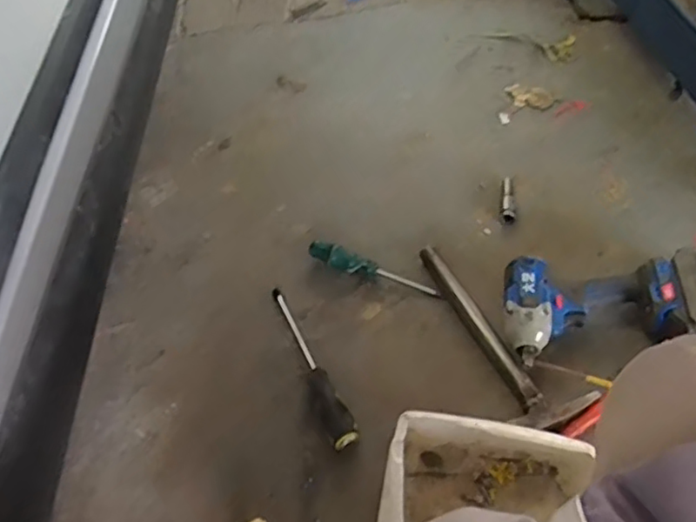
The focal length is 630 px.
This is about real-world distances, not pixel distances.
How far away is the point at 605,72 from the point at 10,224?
2.951 ft

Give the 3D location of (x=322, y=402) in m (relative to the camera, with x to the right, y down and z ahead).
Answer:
(-0.029, 0.163, 0.724)

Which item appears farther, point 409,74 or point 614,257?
point 409,74

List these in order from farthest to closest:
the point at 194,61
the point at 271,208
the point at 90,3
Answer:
the point at 194,61, the point at 271,208, the point at 90,3

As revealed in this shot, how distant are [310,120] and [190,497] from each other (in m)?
0.62

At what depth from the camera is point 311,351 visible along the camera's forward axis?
30.75 inches

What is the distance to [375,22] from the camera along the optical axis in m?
1.22

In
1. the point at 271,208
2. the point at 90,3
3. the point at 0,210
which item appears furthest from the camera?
the point at 271,208

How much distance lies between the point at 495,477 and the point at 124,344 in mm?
500

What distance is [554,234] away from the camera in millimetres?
847

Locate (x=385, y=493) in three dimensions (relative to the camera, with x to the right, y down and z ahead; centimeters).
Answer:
(3.5, 21.6, 58.3)

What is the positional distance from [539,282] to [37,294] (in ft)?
1.75

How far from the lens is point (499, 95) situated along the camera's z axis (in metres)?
1.04

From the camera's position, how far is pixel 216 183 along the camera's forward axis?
100.8 centimetres

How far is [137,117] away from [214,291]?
329 millimetres

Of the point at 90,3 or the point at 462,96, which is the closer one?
the point at 90,3

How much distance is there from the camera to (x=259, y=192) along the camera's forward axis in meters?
0.98

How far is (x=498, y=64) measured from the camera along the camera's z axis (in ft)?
3.58

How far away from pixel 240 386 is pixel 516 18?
849 millimetres

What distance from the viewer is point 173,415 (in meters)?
0.77

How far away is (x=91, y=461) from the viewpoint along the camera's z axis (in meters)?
0.73

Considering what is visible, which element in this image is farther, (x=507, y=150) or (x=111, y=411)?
(x=507, y=150)

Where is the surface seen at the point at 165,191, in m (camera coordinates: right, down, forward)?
(-0.284, -0.108, 1.003)
